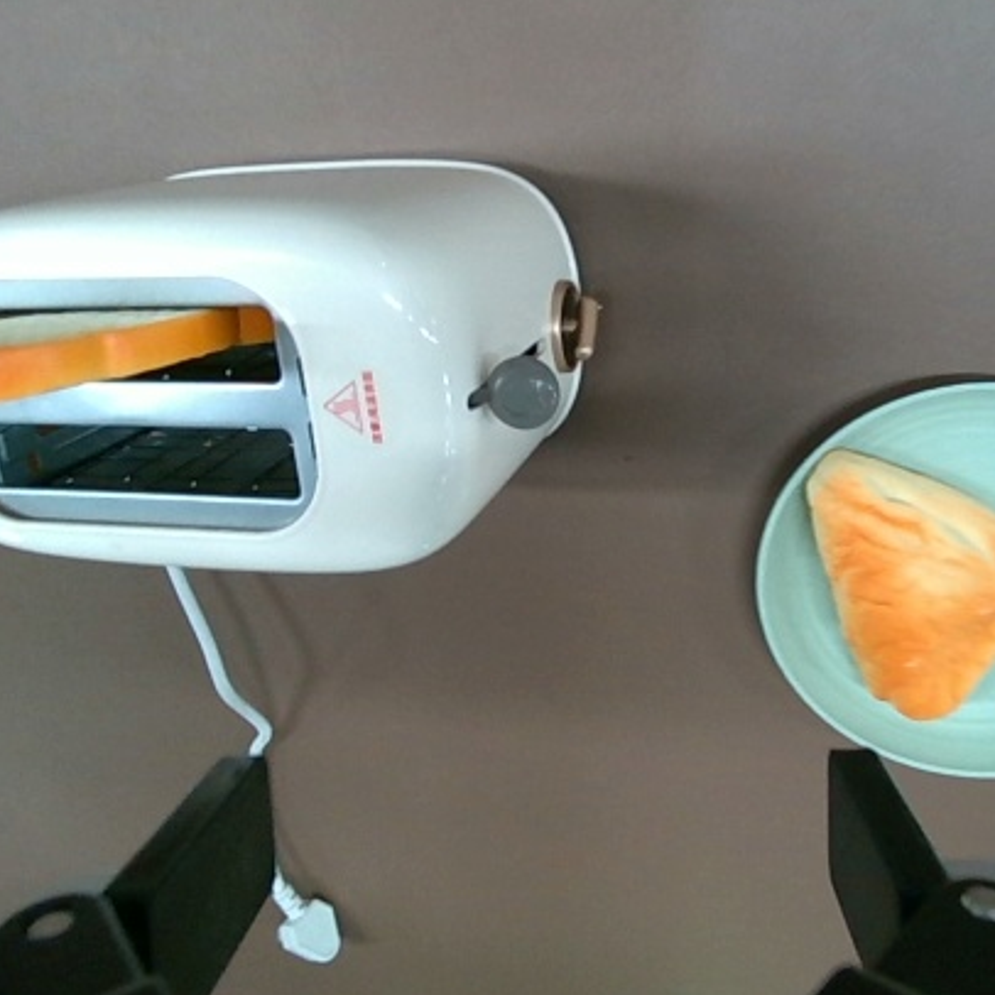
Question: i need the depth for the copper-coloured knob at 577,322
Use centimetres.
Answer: About 40.4 centimetres

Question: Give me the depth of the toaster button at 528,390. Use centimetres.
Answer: About 30.5 centimetres

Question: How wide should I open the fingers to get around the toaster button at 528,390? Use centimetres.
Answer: About 2.5 centimetres

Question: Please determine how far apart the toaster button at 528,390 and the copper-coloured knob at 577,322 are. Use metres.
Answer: About 0.104 metres

